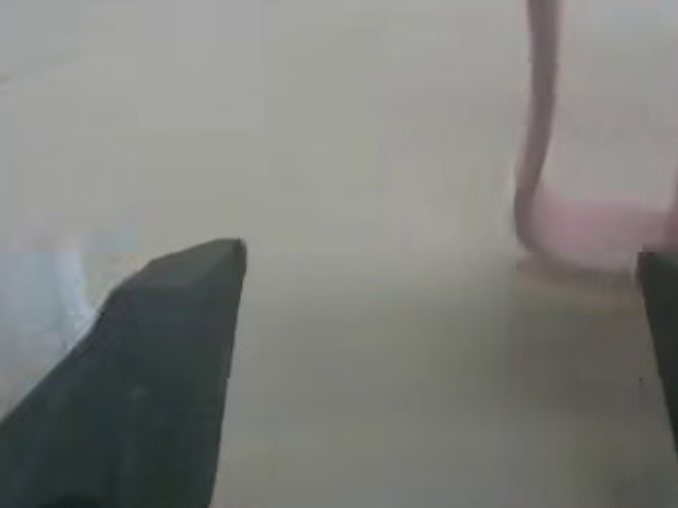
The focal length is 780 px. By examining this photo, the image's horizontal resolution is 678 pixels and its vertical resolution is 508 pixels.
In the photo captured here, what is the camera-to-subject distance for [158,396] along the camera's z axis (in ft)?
0.231

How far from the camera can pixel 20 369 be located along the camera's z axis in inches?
5.50

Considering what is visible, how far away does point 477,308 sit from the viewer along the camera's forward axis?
0.462ft

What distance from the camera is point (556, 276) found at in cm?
14.0

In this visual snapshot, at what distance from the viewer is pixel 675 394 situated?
86mm

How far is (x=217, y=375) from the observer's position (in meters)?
0.087
